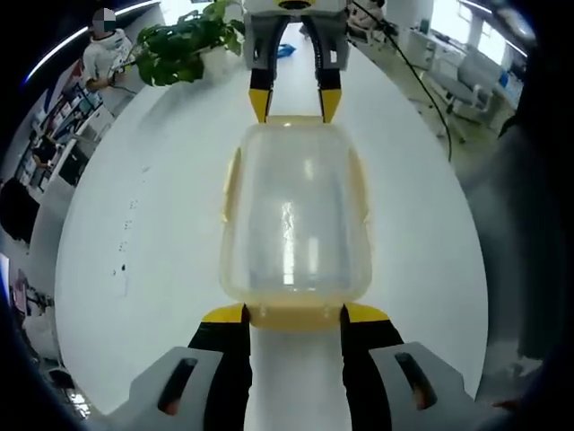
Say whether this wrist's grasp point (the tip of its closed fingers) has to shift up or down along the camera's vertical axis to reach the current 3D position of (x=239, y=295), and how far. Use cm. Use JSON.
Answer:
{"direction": "down", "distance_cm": 3.1}

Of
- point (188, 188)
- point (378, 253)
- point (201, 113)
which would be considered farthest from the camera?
point (201, 113)

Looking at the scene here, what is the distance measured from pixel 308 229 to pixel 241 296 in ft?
0.333

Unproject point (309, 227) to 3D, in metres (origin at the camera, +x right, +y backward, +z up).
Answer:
(0.019, -0.208, -0.013)

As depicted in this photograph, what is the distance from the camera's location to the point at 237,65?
0.490 m

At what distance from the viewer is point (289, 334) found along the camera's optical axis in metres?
0.173

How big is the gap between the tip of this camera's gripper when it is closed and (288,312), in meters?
0.020

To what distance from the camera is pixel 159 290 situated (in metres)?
0.201

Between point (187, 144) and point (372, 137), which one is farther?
point (187, 144)

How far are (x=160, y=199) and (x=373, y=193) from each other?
0.332 metres

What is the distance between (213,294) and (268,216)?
0.374ft

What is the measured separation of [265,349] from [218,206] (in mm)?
190

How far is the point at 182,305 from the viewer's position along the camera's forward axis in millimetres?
192

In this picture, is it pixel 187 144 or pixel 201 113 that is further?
pixel 201 113

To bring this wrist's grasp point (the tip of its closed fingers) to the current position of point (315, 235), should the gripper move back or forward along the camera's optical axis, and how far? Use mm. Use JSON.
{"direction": "forward", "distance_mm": 79}

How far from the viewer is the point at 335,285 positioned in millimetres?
178

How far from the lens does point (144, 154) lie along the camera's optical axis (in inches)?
13.05

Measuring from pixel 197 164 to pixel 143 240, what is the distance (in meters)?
0.157

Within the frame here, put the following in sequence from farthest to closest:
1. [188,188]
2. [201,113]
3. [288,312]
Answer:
[201,113] → [188,188] → [288,312]

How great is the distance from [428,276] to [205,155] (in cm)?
38.1

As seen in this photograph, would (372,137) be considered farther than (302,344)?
Yes

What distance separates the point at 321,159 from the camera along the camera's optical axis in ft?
0.791

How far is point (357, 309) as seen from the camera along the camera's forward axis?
93 millimetres

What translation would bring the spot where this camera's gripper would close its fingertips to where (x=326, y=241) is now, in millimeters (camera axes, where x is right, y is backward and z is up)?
(39, -76, 22)

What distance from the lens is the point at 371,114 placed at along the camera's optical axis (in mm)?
308

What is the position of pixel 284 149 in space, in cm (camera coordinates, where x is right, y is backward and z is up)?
(-1.1, -24.6, 8.9)

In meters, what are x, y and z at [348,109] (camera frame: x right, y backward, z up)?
(0.108, -0.318, 0.207)
